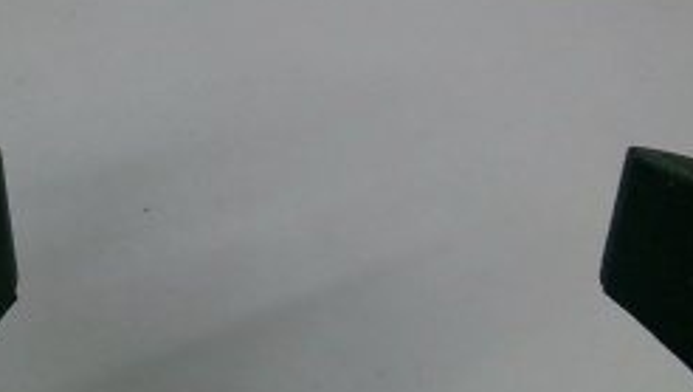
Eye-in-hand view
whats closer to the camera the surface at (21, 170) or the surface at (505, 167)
surface at (21, 170)

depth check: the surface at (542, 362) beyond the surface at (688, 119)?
nope

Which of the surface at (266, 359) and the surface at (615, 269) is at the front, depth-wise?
surface at (615, 269)

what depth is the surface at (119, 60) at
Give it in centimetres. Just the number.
18.7

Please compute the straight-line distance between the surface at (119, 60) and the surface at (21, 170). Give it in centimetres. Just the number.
4.8

